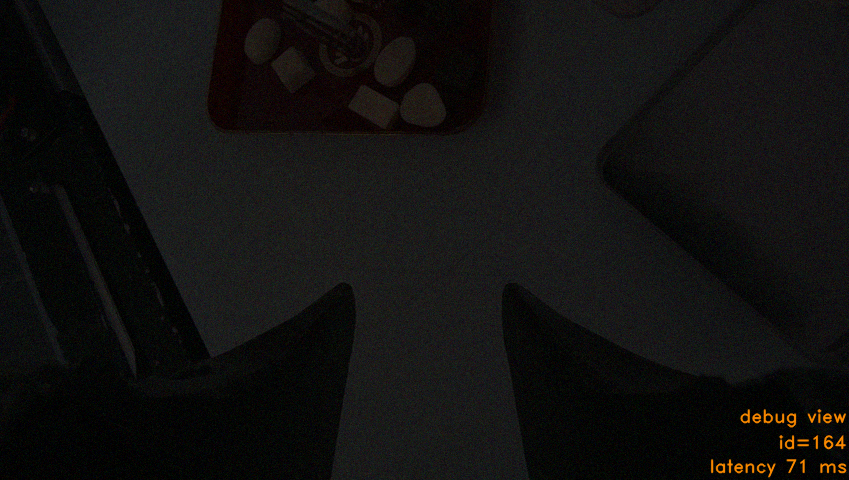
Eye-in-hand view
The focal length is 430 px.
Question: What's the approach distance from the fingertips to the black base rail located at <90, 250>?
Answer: around 171 millimetres

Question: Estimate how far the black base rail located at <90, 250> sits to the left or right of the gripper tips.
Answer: left by 323 millimetres

